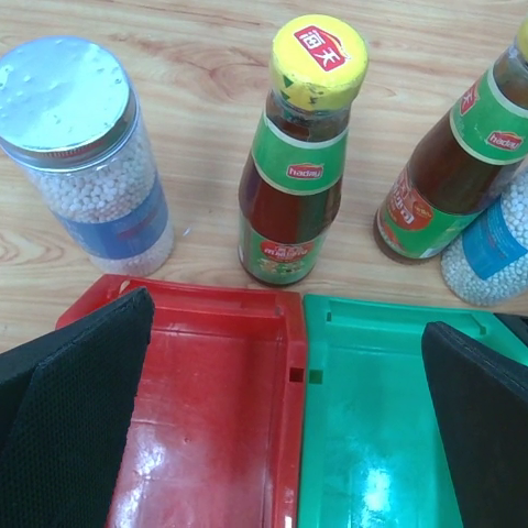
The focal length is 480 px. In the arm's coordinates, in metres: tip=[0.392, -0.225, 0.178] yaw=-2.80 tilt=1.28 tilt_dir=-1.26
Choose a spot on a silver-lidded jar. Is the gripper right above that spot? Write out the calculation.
Silver-lidded jar: at (61, 105)
Where the gripper would land: (259, 400)
Gap right in the picture: about -0.089 m
Gap up in the picture: about 0.089 m
Picture right, in the arm's axes = (cos(yaw), sin(yaw)) = (cos(-2.80), sin(-2.80)) = (-0.942, -0.335)
Picture up, in the arm's axes = (-sin(yaw), cos(yaw)) = (0.335, -0.942)
Move = gap right * picture right + gap up * picture up = -0.089 * (-0.942, -0.335) + 0.089 * (0.335, -0.942) = (0.114, -0.054) m
New position = tip + move = (0.392, -0.225) + (0.114, -0.054) = (0.506, -0.279) m
Distance to move = sqrt(0.114^2 + (-0.054)^2) = 0.126 m
Lined up (within 0.02 m)? 0.126 >= 0.02, so no
